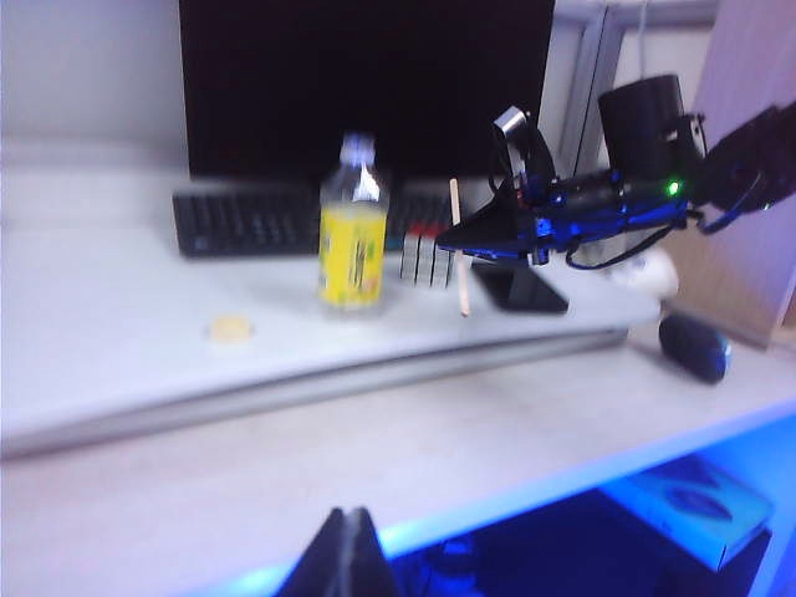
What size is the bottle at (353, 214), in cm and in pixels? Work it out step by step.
Physical size ≈ 16.6 cm
Opposite edges: (351, 310), (356, 134)
Size in the image = √((356 − 351)² + (310 − 134)²) = 176 px
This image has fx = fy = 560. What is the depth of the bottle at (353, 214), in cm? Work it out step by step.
Distance from the camera = focal length × physical size ÷ size in the image = 560 × 16.6 ÷ 176 = 52.8 cm
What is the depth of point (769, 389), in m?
0.642
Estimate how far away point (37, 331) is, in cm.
48.3
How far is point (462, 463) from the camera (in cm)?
46.5
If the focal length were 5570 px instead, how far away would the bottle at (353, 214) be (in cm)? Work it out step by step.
Distance from the camera = focal length × physical size ÷ size in the image = 5570 × 16.6 ÷ 176 = 525.4 cm
